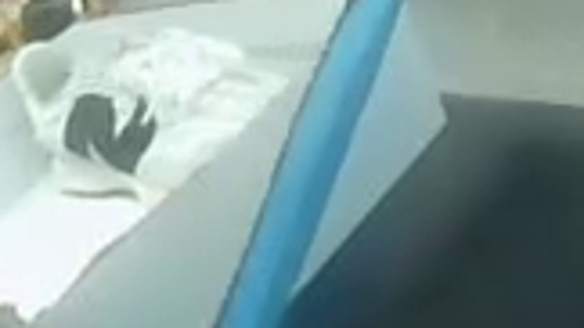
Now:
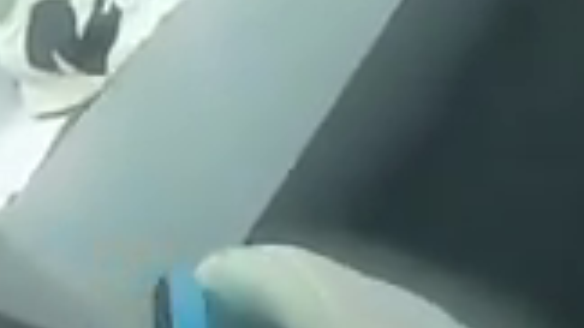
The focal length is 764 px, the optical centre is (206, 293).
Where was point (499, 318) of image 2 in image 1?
out of view
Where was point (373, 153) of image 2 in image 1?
[354, 312]
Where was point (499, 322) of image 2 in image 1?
out of view
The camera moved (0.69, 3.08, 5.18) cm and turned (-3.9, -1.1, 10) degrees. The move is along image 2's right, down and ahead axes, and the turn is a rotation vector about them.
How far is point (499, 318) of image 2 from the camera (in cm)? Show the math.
Same point in image 1: out of view, so can't triangulate
Estimated depth ≈ 23.1 cm
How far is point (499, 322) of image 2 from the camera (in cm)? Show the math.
Same point in image 1: out of view, so can't triangulate
Estimated depth ≈ 23.1 cm
